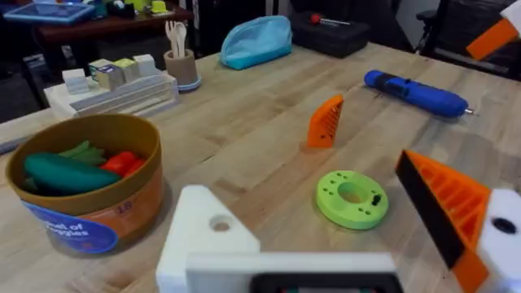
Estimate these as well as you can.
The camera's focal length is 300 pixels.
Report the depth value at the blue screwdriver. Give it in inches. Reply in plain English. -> Estimated at 23.2 inches.
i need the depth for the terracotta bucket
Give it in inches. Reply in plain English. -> I'd estimate 10.5 inches.
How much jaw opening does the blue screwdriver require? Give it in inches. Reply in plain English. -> About 1.8 inches across.
